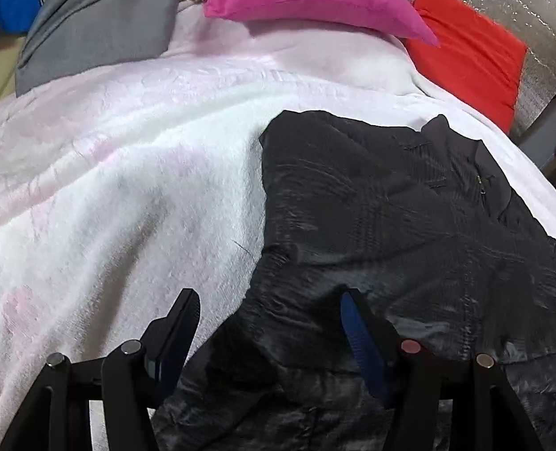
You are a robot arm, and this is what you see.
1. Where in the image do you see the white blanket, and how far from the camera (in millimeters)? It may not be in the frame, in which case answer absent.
(100, 194), 172 mm
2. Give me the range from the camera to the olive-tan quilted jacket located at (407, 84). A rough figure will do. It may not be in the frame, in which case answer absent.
absent
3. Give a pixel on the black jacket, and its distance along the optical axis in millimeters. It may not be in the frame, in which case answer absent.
(393, 230), 157 mm
